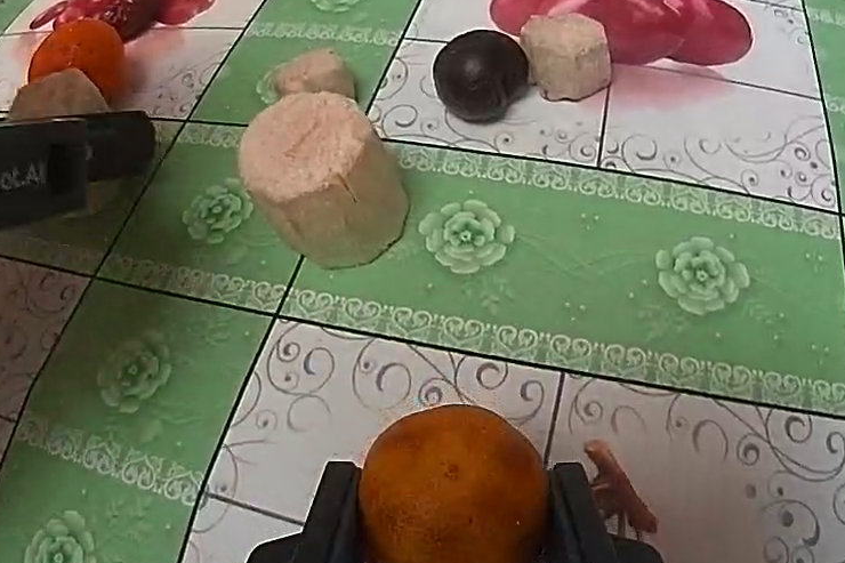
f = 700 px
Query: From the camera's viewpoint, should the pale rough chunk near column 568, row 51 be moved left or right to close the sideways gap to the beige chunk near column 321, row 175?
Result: left
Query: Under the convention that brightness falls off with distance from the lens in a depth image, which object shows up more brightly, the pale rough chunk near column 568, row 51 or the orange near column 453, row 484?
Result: the orange
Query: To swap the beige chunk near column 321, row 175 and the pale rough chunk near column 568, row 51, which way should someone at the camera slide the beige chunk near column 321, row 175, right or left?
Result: right
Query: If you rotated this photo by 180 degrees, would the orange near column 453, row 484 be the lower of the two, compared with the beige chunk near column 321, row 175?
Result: no
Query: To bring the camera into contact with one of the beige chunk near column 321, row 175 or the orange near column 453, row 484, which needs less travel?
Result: the orange
